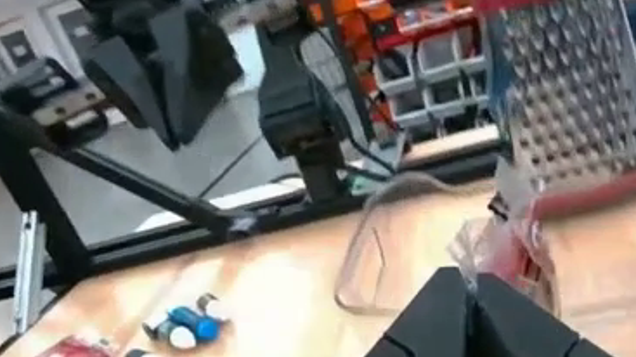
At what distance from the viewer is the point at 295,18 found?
0.363m

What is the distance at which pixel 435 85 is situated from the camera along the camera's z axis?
88.88 inches

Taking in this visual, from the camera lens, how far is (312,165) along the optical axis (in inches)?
26.70

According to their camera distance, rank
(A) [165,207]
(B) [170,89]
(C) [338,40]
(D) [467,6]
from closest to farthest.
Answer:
(B) [170,89] < (A) [165,207] < (D) [467,6] < (C) [338,40]

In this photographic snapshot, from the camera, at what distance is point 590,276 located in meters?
0.389

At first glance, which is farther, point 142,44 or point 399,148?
point 399,148

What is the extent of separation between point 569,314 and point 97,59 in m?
0.335

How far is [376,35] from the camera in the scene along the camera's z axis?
235.4cm

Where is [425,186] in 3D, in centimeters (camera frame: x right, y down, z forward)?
(12.6, 0.9, 64.2)

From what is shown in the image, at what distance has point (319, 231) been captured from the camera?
651mm

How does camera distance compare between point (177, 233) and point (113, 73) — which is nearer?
point (113, 73)

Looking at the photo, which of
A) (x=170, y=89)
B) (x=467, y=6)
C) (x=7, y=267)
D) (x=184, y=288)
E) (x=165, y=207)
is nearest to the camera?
(x=170, y=89)

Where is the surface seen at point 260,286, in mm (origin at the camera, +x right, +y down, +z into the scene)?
(-55, 110, 581)

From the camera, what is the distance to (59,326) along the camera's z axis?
0.677 m

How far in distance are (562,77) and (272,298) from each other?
33.5cm

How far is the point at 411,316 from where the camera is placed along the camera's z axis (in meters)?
0.081

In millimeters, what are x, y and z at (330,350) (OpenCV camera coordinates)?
(11, 133, 431)

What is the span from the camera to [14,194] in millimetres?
761

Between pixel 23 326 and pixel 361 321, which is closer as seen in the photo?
pixel 361 321

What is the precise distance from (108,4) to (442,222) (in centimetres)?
35.7

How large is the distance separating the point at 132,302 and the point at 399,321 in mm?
638

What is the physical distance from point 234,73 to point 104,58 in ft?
0.232

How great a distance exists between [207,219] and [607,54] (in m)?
0.496
